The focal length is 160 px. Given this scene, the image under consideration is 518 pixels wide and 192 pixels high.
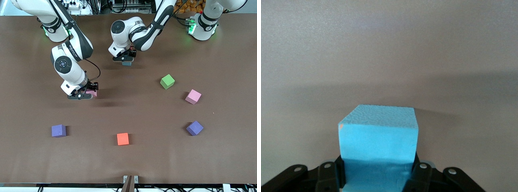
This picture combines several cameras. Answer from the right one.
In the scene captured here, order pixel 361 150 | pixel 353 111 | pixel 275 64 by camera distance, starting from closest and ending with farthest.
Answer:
pixel 361 150 < pixel 353 111 < pixel 275 64

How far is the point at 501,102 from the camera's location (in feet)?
0.50

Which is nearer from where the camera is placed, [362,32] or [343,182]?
[343,182]

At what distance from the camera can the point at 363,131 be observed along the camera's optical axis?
0.356ft

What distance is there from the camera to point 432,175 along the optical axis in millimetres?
108

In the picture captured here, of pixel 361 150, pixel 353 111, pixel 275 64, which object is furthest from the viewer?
pixel 275 64

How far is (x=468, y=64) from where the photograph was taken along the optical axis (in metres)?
0.15

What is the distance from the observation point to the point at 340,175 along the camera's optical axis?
11.8 centimetres

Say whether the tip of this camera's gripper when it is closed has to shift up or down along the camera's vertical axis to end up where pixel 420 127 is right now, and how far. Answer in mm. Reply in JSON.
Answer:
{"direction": "up", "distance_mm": 30}

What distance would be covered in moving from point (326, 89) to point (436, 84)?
0.12 meters

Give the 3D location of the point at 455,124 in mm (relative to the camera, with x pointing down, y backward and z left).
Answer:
(29, -164, -69)

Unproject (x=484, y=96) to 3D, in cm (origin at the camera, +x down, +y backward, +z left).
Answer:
(-0.1, -15.3, -9.2)

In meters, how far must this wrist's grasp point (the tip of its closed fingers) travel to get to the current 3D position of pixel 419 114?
0.06

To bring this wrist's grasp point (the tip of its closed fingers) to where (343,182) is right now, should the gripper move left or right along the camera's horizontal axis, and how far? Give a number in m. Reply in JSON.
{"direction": "left", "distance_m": 0.028}

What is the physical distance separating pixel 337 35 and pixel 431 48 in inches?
3.56

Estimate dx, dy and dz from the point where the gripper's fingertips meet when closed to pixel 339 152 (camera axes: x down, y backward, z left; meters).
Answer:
(0.005, -0.023, 0.052)

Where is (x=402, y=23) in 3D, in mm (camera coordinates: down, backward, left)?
(-68, -141, -11)

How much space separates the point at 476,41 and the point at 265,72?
0.708 ft

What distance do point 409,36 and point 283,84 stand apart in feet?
0.47

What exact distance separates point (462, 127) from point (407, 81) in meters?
0.08

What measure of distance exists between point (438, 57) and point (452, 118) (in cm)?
6.5

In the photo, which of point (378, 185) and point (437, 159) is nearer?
point (378, 185)

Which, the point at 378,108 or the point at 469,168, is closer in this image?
the point at 378,108

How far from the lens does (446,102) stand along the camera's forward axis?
158 mm

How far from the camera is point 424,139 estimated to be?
0.17 m

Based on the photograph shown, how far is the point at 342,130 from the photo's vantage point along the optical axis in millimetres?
109

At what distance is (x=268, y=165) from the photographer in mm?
204
